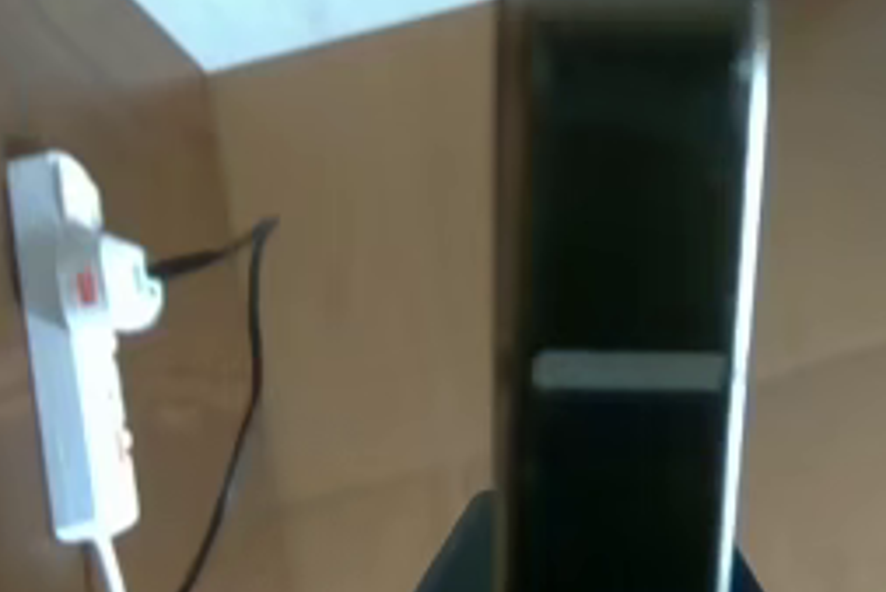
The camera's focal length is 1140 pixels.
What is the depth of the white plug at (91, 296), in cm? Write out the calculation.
Real size ≈ 20.2 cm
Edges: (71, 159), (125, 526)
Size in pixels = sqrt((125 - 71)^2 + (526 - 159)^2) = 371 px
Distance from the camera = focal length * real size / size in pixels = 1140 * 20.2 / 371 = 62.1 cm
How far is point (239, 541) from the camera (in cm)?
84.8
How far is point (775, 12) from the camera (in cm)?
109.5
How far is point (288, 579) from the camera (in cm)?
95.5
